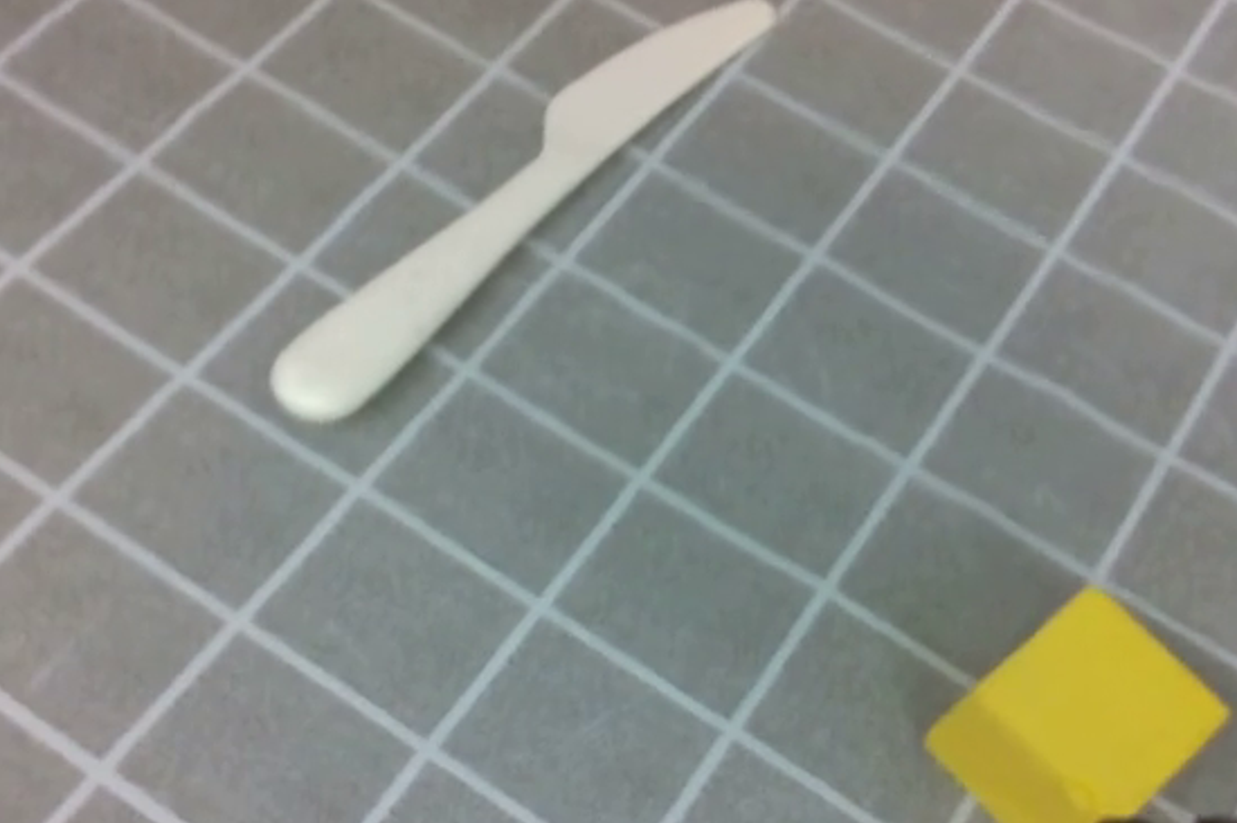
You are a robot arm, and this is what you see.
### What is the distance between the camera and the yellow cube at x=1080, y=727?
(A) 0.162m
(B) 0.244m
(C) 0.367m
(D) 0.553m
B

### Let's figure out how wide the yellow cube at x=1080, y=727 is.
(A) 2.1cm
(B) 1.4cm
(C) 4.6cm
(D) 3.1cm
C

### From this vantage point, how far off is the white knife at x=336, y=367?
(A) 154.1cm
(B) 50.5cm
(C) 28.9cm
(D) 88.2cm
C

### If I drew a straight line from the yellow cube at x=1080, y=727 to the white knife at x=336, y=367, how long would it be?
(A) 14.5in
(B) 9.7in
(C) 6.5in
C

